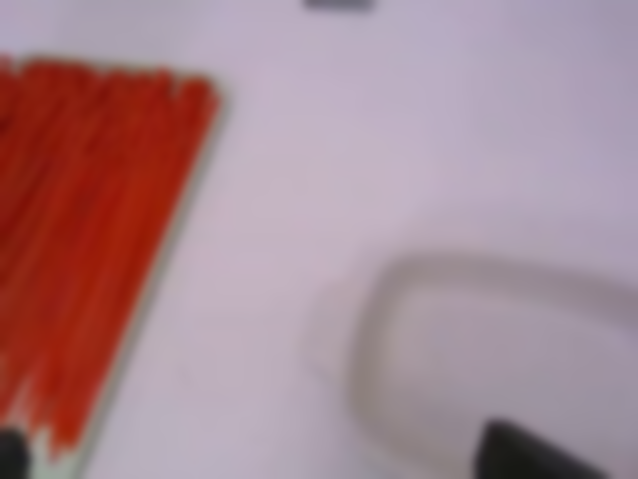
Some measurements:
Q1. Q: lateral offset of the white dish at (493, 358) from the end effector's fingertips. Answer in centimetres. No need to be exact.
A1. Right 15 cm

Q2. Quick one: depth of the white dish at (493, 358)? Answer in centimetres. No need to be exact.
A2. 30 cm

